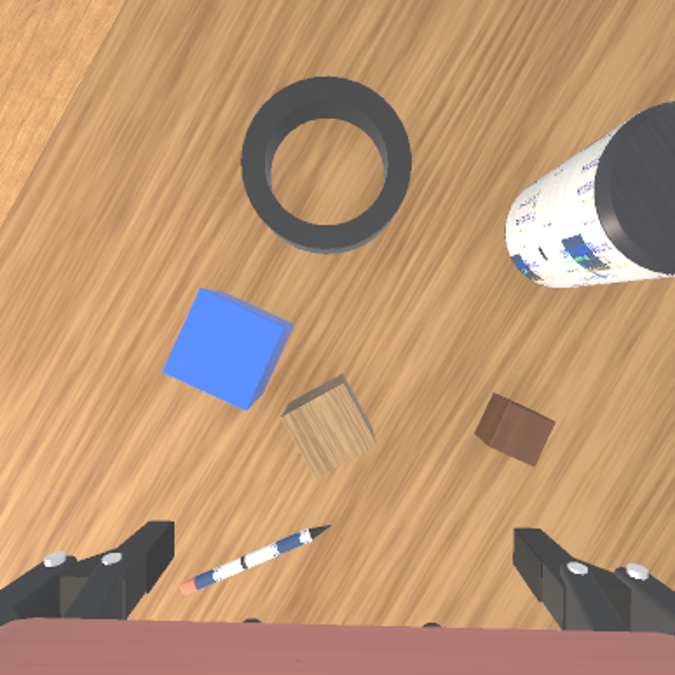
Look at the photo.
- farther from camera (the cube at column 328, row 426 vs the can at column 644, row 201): The cube.
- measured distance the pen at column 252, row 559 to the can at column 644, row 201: 0.301 meters.
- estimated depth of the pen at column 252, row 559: 0.297 meters.
